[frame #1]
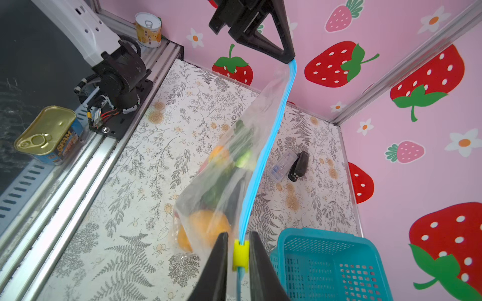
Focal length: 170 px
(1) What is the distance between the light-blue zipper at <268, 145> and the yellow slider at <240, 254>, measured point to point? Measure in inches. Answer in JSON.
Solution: {"answer_in": 3}
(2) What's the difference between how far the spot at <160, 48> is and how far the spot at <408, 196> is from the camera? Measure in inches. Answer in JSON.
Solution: {"answer_in": 5}
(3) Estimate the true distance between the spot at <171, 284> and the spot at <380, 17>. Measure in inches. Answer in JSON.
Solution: {"answer_in": 32}
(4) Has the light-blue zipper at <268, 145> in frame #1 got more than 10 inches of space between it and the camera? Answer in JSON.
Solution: {"answer": false}
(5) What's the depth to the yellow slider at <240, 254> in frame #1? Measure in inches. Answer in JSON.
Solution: {"answer_in": 3}
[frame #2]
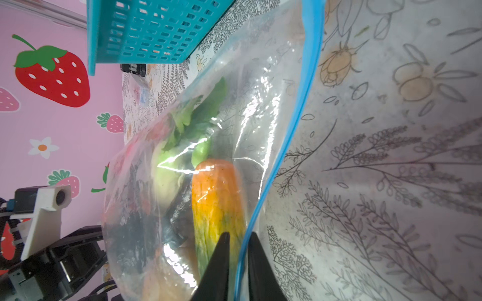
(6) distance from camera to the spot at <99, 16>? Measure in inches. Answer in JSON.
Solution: {"answer_in": 5}
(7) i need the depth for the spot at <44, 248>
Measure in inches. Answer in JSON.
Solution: {"answer_in": 9}
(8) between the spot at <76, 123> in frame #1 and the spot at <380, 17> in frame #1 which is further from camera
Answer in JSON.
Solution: {"answer": "spot at <380, 17> in frame #1"}
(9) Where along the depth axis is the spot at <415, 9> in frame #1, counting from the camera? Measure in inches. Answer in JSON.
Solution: {"answer_in": 18}
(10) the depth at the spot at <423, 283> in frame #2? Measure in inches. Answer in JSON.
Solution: {"answer_in": 3}
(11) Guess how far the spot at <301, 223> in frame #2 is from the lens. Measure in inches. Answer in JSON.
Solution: {"answer_in": 5}
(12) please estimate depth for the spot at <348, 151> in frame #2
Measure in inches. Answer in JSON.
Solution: {"answer_in": 4}
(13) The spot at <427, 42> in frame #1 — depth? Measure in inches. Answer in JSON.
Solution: {"answer_in": 20}
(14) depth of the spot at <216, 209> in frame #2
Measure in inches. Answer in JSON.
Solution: {"answer_in": 5}
